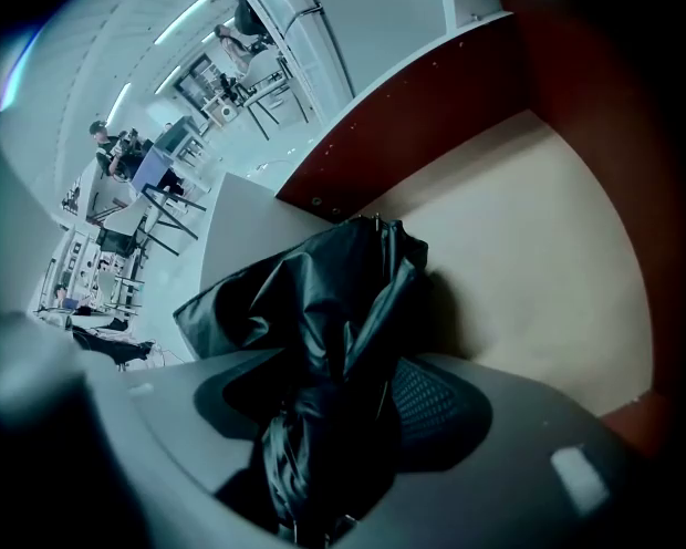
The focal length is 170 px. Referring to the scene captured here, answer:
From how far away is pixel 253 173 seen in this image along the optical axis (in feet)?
3.86

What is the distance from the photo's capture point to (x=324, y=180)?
0.520ft

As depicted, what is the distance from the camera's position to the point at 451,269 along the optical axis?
129mm

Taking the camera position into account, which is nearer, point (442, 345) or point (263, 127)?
point (442, 345)

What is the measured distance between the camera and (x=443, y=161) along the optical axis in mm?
135

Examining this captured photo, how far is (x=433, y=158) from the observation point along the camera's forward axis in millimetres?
140

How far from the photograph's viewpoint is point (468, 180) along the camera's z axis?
11.8 centimetres

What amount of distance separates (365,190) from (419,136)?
82 millimetres

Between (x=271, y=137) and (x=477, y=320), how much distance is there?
6.670 feet

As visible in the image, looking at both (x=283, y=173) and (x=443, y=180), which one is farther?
(x=283, y=173)

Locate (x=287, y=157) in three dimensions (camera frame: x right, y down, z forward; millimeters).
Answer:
(-427, -891, 1080)

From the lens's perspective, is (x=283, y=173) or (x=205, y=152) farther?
(x=205, y=152)

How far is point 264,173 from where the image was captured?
1.12m

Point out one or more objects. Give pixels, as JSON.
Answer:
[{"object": "folded black umbrella", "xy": [329, 311]}]

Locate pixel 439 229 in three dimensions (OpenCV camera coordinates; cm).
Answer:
(8.9, -4.0, 13.8)

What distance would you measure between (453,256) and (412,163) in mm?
104

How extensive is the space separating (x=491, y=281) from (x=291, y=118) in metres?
2.16

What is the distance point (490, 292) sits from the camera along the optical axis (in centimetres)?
10.5
